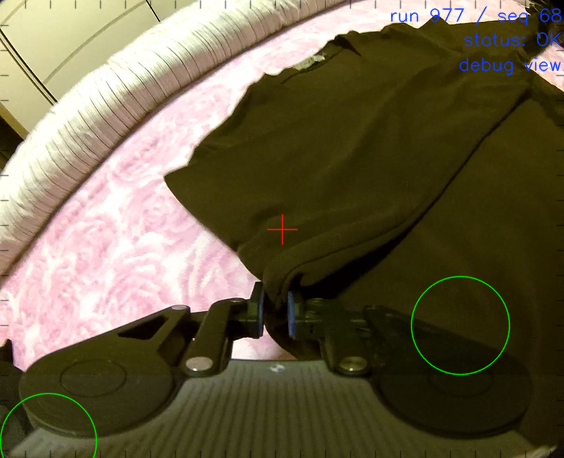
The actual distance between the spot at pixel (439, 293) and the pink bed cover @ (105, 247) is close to 323 millimetres.
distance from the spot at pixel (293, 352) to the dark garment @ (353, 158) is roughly 141 millimetres
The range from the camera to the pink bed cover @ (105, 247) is 257 millimetres.
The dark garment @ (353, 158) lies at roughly 187 millimetres from the camera.
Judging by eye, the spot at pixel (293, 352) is 142 millimetres from the camera.
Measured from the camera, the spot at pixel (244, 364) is 63 millimetres away.
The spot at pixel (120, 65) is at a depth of 327 millimetres.
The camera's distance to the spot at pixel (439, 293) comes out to 136 millimetres.
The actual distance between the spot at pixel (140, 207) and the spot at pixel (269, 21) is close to 399 millimetres.
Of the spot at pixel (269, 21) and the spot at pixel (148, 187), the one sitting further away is the spot at pixel (269, 21).
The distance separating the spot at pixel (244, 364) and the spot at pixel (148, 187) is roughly 271 millimetres.
